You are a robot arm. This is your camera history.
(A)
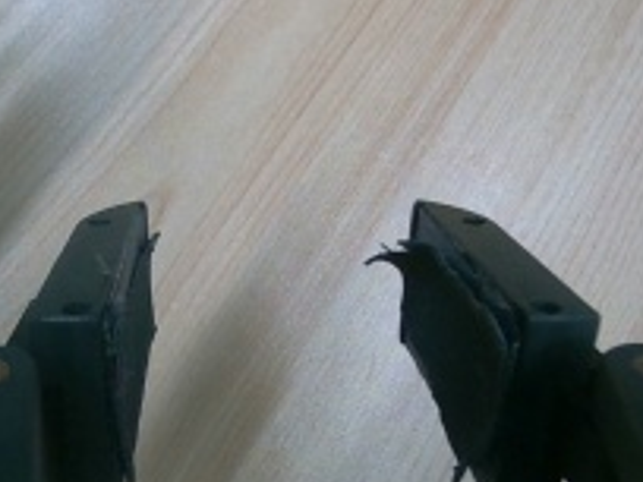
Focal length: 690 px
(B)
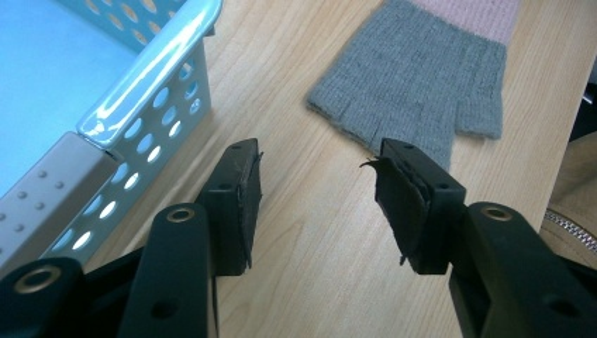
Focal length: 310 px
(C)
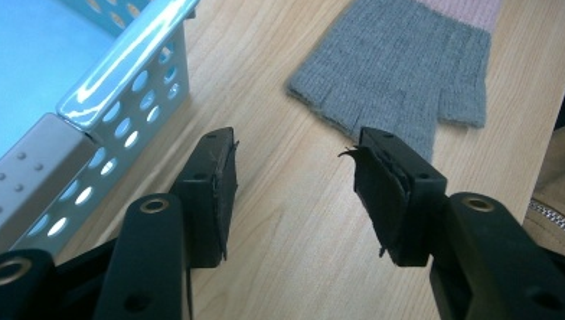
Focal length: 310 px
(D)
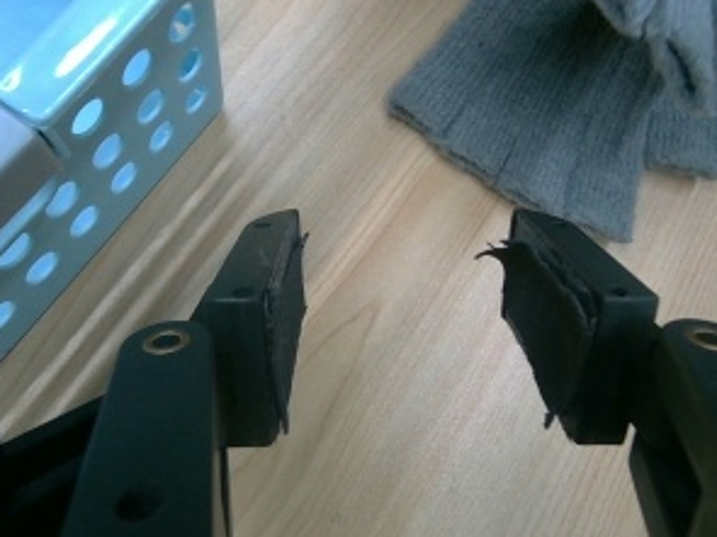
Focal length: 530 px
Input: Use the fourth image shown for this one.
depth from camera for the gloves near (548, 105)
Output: 183 mm
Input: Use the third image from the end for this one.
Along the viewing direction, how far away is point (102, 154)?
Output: 77 mm
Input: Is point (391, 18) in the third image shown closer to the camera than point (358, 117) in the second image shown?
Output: no
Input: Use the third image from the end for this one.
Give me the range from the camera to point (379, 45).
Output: 199 mm
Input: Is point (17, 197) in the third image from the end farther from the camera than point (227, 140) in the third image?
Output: no
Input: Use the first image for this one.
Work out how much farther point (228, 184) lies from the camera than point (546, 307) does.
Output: 64 mm
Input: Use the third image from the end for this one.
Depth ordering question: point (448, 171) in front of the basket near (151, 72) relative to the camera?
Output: no
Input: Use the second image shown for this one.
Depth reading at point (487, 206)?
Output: 75 mm
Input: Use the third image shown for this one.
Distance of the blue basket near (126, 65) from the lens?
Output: 83 mm
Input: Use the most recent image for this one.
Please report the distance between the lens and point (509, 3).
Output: 194 mm
